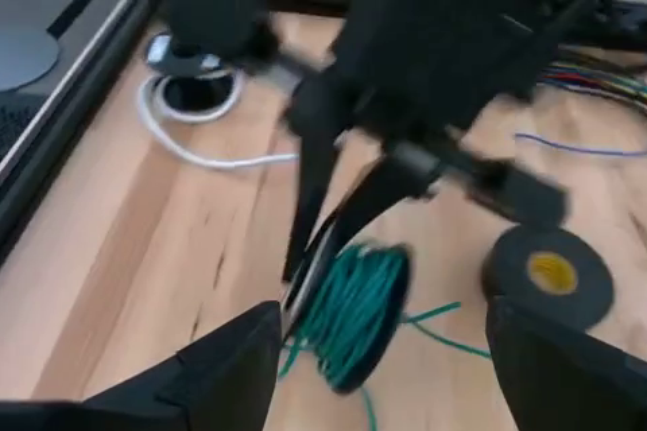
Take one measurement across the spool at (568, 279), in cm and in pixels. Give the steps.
Real size ≈ 7.6 cm
Opposite edges: (491, 252), (613, 295)
Apparent size = √((613 − 491)² + (295 − 252)²) = 129 px
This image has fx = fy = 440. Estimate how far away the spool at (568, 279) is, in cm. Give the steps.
Distance from the camera = focal length × real size / apparent size = 440 × 7.6 / 129 = 25.9 cm
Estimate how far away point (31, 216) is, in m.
0.28
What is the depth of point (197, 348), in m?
0.08
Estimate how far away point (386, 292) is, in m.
0.16
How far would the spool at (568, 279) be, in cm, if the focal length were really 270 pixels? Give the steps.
Distance from the camera = focal length × real size / apparent size = 270 × 7.6 / 129 = 15.9 cm
